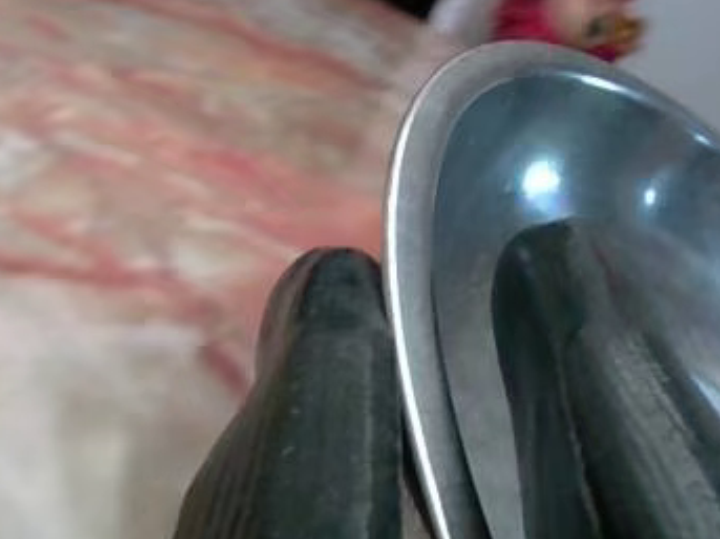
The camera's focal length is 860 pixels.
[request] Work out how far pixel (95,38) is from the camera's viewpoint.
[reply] 464 mm
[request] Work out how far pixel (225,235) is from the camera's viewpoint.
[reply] 359 mm
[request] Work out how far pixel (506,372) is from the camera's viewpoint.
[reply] 94 mm
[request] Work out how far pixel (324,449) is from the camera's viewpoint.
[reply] 63 mm
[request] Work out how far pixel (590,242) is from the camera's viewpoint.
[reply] 91 mm
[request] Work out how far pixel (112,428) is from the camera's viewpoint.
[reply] 243 mm
